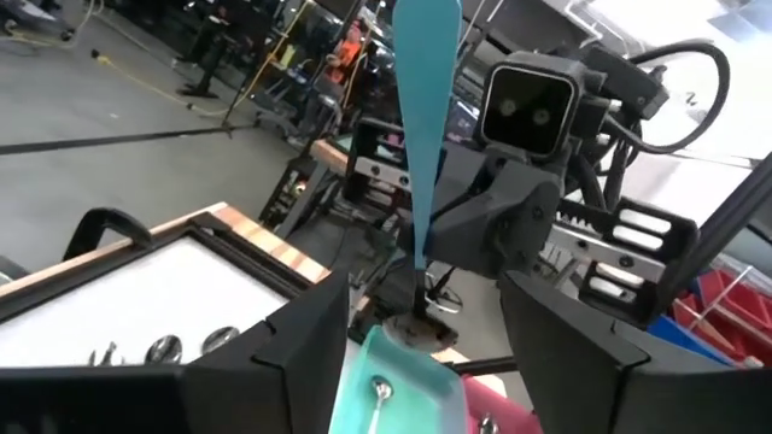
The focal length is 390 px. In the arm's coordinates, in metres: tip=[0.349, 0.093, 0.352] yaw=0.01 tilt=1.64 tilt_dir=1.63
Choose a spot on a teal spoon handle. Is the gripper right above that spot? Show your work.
Teal spoon handle: pixel (425, 121)
Where the gripper would land: below the picture
Gap right in the picture ≈ -0.024 m
Gap up in the picture ≈ 0.020 m
Picture right, in the arm's axes = (cos(yaw), sin(yaw)) = (cos(0.01), sin(0.01)) = (1.000, 0.010)
Picture up, in the arm's axes = (-sin(yaw), cos(yaw)) = (-0.010, 1.000)
Move = gap right × picture right + gap up × picture up = -0.024 × (1.000, 0.010) + 0.020 × (-0.010, 1.000) = (-0.024, 0.020) m
New position = tip + move = (0.349, 0.093) + (-0.024, 0.020) = (0.325, 0.113) m
Distance to move = √((-0.024)² + 0.020²) = 0.031 m
Lined up (within 0.02 m)? 0.031 ≥ 0.02, so no
